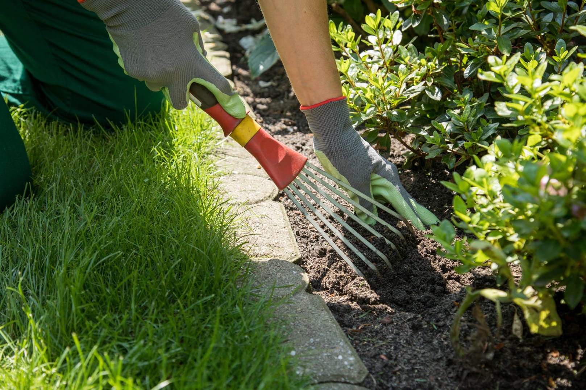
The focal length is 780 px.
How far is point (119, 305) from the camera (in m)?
0.885
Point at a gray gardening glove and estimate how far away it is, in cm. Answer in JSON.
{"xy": [360, 164], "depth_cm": 105.1}
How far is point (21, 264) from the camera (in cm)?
95.2
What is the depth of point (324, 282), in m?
0.997
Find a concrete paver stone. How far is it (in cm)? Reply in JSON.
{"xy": [269, 232], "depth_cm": 106.2}
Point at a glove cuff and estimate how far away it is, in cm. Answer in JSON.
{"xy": [332, 128], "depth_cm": 104.0}
